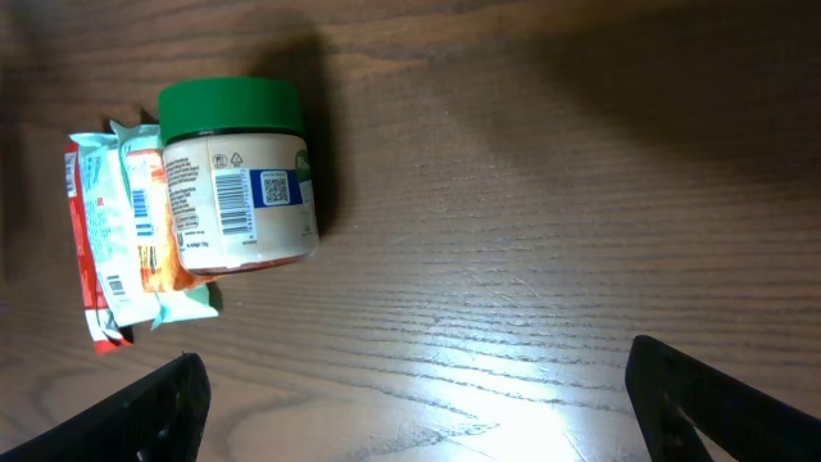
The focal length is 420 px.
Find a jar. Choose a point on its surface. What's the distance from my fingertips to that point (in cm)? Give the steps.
Where the fingertips would meet: pixel (405, 382), depth ~ 9.5 cm
Jar: pixel (235, 154), depth ~ 18.0 cm
Forward = object depth - fingertip depth = 18.0 - 9.5 = 8.5 cm
Right of the fingertips ~ -7.4 cm
Down from the fingertips ~ -6.7 cm
Total distance = sqrt(forward**2 + right**2 + down**2) = sqrt(8.5**2 + (-7.4)**2 + (-6.7)**2) = 13.1 cm
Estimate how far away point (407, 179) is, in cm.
21.2
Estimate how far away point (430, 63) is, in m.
0.202
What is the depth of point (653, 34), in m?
0.167
